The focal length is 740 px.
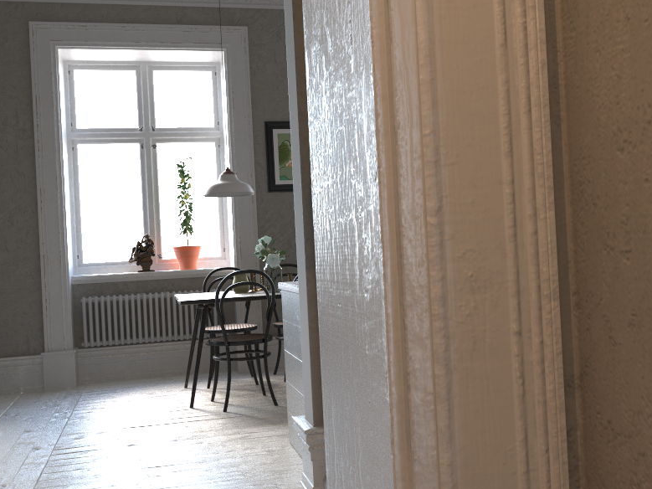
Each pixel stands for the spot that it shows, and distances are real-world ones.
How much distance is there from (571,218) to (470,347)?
218 millimetres

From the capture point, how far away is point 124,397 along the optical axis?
18.1ft

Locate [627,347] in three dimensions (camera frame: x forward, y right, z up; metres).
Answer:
(0.84, 0.34, -0.12)

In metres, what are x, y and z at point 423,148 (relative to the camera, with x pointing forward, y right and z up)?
(0.86, 0.11, 0.11)

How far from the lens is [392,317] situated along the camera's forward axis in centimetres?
87

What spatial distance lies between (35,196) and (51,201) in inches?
5.3

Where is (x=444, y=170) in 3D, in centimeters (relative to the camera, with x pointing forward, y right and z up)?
(86, 14, 9)

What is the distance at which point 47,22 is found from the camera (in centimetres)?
603

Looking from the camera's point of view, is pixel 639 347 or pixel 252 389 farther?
pixel 252 389

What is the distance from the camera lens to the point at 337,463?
1.14 meters

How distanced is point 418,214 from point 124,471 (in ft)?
10.3

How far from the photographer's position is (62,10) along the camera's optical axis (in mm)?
6087

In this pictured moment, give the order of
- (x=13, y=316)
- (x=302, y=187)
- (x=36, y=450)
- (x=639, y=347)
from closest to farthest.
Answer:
(x=639, y=347) → (x=302, y=187) → (x=36, y=450) → (x=13, y=316)

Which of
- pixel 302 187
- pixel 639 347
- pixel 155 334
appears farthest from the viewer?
pixel 155 334

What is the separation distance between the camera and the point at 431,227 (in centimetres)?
86

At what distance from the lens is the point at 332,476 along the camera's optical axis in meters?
1.18

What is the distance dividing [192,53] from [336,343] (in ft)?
18.7

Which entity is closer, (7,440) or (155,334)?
(7,440)

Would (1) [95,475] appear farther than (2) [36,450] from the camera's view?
No

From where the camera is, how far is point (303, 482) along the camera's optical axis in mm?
3214

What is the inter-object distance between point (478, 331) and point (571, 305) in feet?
0.49

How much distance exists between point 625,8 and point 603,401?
0.45 metres

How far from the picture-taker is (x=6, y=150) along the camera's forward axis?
5966 mm
